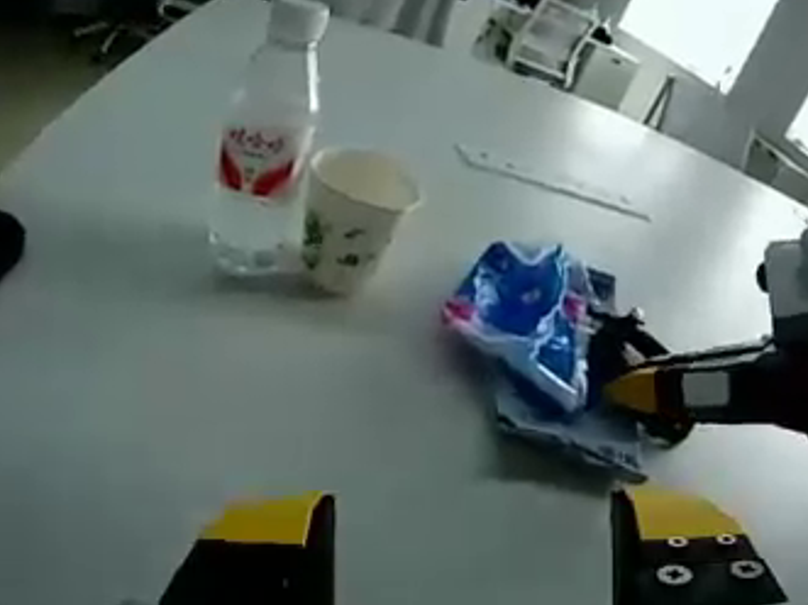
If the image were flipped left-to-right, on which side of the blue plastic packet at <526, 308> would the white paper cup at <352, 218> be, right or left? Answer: Right
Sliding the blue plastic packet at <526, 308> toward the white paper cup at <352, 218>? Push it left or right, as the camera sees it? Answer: Left
